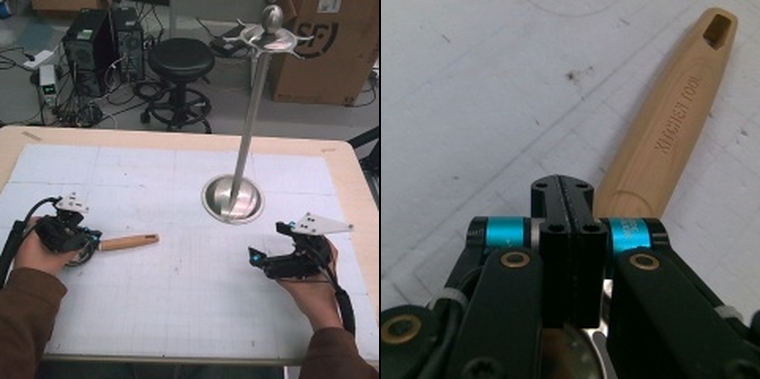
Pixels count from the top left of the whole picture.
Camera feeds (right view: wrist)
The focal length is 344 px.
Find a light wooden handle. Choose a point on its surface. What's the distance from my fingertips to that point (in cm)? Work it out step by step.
Where the fingertips would meet: at (555, 212), depth ≈ 11.4 cm
Light wooden handle: at (674, 119), depth ≈ 12.9 cm
Forward = object depth - fingertip depth = 12.9 - 11.4 = 1.5 cm
Right of the fingertips ≈ 4.6 cm
Down from the fingertips ≈ -3.4 cm
Straight-line distance = sqrt(forward^2 + right^2 + down^2) = sqrt(1.5^2 + 4.6^2 + (-3.4)^2) = 5.9 cm
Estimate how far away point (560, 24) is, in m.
0.154
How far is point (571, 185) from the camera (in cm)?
9.4
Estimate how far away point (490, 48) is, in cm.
14.7
